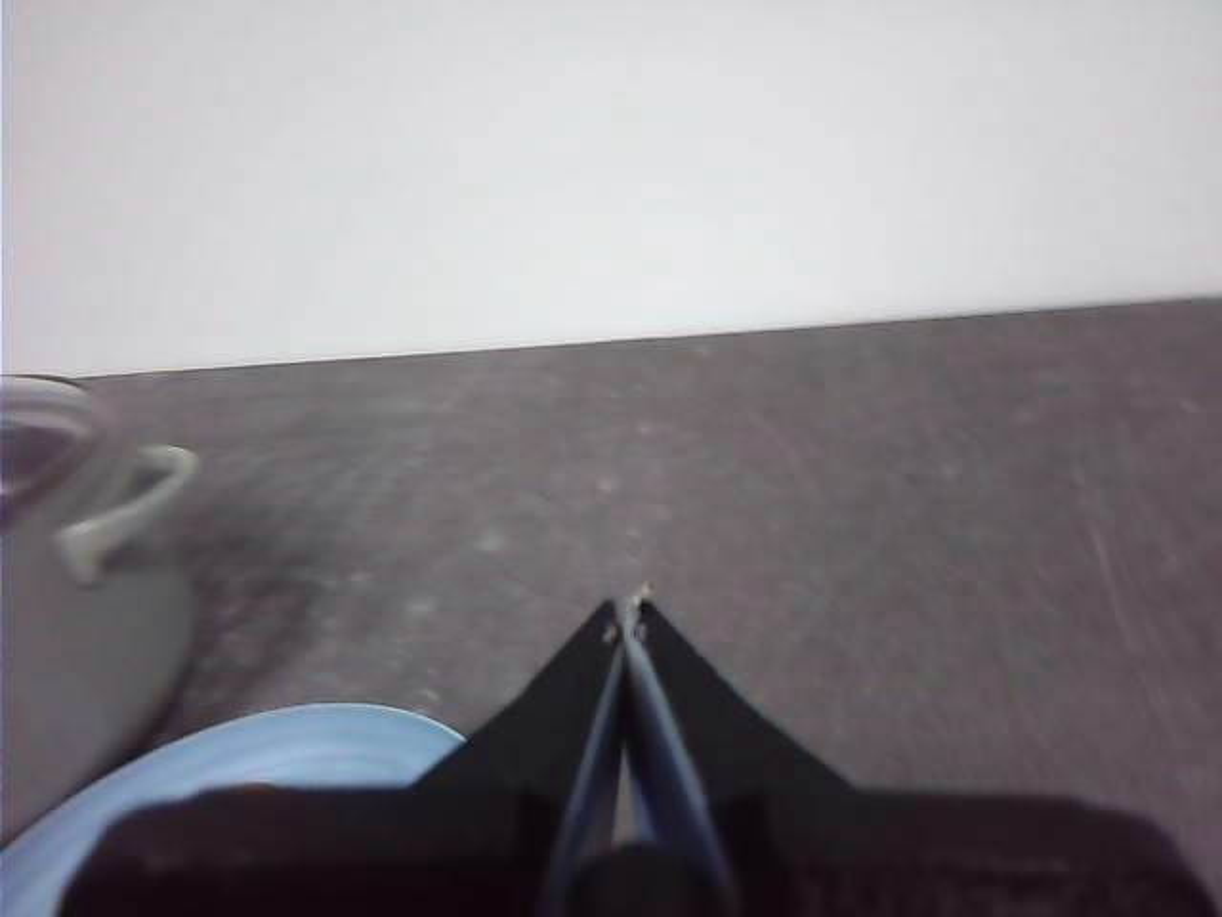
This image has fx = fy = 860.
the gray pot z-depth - 13.2 inches
